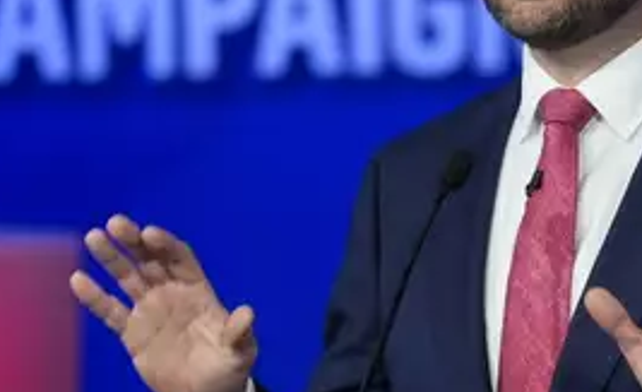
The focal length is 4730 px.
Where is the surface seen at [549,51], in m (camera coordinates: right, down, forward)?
(0.26, -0.16, 5.28)

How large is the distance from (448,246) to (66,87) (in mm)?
3197

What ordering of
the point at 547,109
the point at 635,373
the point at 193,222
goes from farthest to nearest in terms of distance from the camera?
the point at 193,222, the point at 547,109, the point at 635,373

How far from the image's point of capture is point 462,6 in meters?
8.12

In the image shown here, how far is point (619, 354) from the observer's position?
15.9ft

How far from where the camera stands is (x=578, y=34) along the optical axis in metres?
5.19

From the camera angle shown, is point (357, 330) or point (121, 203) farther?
point (121, 203)

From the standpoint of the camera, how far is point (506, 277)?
512 cm

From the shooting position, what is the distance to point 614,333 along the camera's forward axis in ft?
14.3

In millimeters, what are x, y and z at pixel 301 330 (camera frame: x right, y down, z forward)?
(-33, 234, 8239)

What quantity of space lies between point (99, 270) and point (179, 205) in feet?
0.62

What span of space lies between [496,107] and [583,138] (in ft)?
1.01

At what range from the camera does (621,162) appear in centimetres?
516

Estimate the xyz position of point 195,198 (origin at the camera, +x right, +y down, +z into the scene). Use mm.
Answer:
(-218, 4, 8270)

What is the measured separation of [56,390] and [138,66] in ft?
1.93

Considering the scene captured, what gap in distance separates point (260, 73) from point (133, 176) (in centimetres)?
29

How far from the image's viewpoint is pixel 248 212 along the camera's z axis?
8251 mm

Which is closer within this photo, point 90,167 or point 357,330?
point 357,330

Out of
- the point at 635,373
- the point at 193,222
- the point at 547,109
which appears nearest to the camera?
the point at 635,373

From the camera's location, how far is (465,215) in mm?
5259

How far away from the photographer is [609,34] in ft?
17.3

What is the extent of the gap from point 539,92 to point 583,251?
12.7 inches

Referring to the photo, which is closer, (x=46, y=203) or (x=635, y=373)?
(x=635, y=373)
